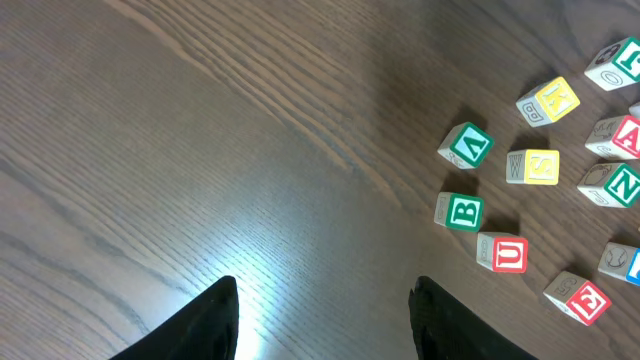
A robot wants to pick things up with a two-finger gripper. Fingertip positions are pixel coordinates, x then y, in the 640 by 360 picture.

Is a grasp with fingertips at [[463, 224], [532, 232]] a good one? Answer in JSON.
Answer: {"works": false, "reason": "blocked"}

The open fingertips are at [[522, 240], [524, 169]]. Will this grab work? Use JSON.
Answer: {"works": false, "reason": "finger_hits_object"}

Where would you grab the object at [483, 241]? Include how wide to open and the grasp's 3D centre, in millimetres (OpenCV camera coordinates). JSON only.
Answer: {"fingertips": [[491, 284], [497, 213]], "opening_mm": 67, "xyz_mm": [162, 64, 304]}

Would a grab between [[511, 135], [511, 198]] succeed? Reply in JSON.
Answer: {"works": true}

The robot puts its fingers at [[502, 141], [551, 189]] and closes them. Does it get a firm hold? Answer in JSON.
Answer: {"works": true}

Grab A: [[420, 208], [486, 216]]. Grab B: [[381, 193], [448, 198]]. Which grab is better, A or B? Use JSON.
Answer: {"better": "A", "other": "finger_hits_object"}

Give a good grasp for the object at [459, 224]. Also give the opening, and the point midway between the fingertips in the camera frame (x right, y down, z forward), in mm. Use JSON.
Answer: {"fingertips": [[437, 232], [469, 187]], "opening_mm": 51, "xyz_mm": [123, 28, 304]}

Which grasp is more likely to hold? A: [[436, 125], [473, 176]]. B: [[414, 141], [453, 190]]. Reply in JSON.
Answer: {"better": "A", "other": "slips"}

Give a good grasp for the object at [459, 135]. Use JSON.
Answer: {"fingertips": [[442, 176], [476, 118]]}

